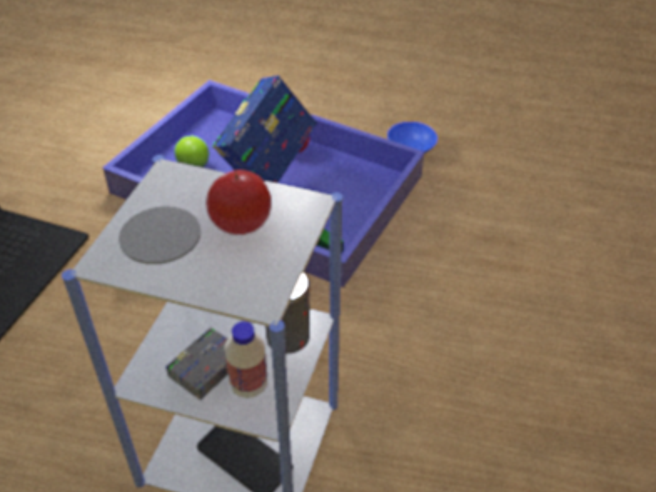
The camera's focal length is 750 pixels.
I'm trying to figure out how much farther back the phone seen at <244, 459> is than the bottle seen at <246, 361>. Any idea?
25 cm.

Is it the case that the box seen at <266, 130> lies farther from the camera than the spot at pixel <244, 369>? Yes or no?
Yes.

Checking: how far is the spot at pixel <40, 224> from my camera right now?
164 cm.

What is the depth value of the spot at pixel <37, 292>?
151 cm.

